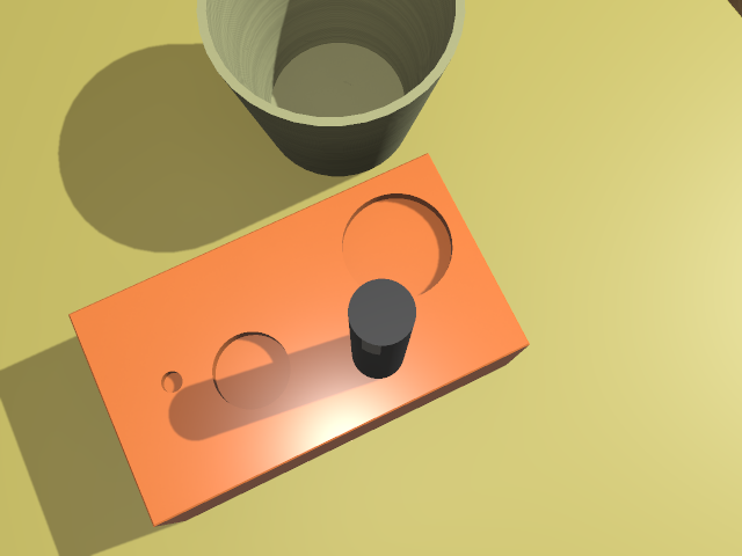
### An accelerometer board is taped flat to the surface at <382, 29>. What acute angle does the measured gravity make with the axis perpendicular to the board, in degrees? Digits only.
80

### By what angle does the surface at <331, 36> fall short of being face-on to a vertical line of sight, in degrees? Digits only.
80

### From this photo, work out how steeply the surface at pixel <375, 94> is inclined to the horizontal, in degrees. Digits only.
0

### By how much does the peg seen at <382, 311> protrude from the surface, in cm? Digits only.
6

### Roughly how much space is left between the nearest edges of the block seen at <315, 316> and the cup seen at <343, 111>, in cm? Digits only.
1

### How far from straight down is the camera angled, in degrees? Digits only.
14

